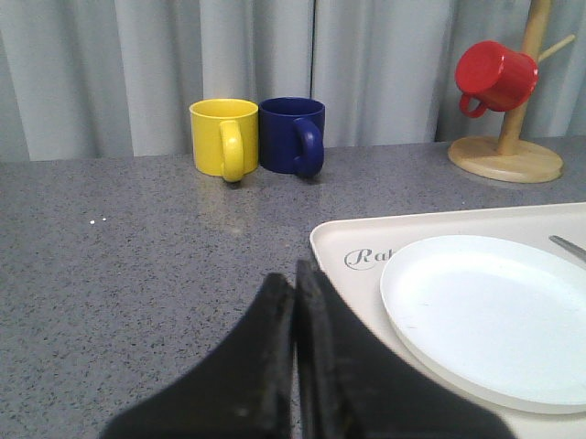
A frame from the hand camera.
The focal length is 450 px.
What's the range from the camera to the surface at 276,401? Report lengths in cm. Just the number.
6.7
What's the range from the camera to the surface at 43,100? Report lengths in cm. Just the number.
58.9
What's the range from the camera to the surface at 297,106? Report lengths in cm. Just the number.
63.2
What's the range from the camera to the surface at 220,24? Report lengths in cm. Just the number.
58.6
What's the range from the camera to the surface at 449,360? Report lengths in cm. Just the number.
31.4
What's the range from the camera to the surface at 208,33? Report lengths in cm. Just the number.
59.0
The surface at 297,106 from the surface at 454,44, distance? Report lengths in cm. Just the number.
25.0
